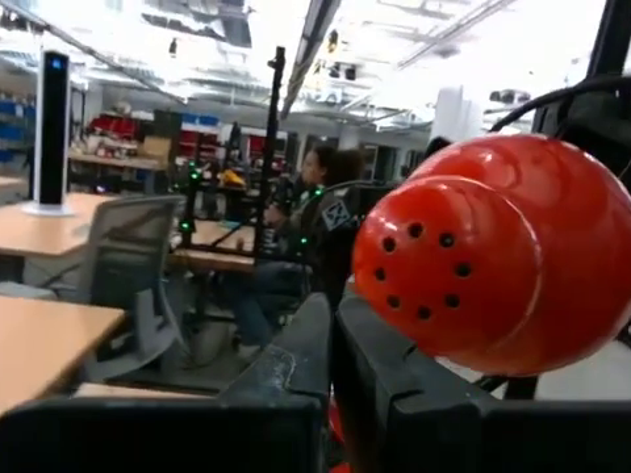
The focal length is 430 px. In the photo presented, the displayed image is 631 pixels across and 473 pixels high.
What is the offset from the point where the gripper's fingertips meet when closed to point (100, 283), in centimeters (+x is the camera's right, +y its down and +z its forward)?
(-73.0, 13.8, 128.8)

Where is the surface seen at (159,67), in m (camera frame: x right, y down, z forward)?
(-1.865, -2.019, 5.002)

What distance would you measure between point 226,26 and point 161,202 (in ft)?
13.218

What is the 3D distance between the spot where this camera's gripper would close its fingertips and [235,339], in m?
2.907

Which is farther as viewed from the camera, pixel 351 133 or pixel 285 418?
pixel 351 133

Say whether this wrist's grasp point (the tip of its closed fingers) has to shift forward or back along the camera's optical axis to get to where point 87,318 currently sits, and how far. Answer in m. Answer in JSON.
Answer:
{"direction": "forward", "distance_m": 1.055}

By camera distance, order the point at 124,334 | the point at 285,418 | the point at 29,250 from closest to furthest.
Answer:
the point at 285,418, the point at 124,334, the point at 29,250

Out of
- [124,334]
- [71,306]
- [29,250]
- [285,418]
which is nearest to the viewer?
[285,418]

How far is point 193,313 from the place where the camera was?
10.076 ft

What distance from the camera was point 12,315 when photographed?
110.4cm

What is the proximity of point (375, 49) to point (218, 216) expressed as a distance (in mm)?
3147

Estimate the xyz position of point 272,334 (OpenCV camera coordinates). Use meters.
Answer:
(-0.246, 0.559, 2.420)

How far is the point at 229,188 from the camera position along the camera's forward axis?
3.336 meters

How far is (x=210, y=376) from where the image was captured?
237.1cm

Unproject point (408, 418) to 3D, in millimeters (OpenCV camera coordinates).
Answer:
(12, 23, 54)

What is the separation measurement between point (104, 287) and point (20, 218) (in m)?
1.268

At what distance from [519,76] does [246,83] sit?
307.6 centimetres

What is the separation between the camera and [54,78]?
2.282 m

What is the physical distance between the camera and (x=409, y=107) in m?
5.101

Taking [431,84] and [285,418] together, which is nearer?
[285,418]

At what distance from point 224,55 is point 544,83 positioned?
359.8 centimetres

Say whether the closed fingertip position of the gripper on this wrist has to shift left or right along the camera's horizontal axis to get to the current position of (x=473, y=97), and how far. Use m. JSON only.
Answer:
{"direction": "right", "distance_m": 1.730}

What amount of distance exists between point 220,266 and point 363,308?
206.8 cm

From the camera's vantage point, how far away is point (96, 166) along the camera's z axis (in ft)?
14.700

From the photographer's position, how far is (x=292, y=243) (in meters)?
2.373

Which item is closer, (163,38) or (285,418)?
(285,418)

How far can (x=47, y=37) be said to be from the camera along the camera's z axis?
4.653 meters
